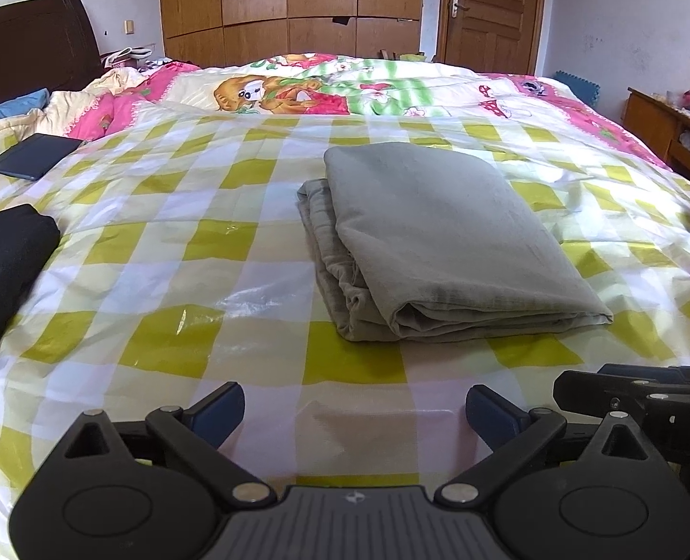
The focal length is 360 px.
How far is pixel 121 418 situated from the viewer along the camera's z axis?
152 mm

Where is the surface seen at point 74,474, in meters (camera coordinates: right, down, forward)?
(-0.058, 0.039, 0.050)

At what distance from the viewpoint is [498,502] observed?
0.051m

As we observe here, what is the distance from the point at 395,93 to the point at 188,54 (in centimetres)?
200.4

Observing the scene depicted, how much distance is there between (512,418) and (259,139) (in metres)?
0.425

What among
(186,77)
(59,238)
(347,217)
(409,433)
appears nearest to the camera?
(409,433)

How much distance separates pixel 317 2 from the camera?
1.684 metres

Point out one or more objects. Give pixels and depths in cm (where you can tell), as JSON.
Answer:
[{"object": "grey pants", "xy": [437, 240], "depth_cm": 24.7}, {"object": "cartoon quilt", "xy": [313, 88], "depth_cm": 67.8}, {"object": "dark flat case", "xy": [32, 155]}, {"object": "black folded garment", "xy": [4, 260]}, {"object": "yellow-and-white checked sheet", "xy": [170, 240], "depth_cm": 28.0}]

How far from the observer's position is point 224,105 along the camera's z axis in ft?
2.355

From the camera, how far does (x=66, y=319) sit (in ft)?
0.712

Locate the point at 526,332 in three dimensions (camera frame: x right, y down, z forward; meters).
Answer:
(0.115, 0.032, 0.202)

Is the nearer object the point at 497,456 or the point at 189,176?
the point at 497,456

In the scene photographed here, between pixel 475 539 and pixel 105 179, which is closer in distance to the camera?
pixel 475 539

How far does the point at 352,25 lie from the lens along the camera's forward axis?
5.927 ft

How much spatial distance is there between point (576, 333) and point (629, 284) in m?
0.115

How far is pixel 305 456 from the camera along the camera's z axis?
0.466 feet

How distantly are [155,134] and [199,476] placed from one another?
62.2 centimetres

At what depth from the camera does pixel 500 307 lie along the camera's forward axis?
0.603 feet
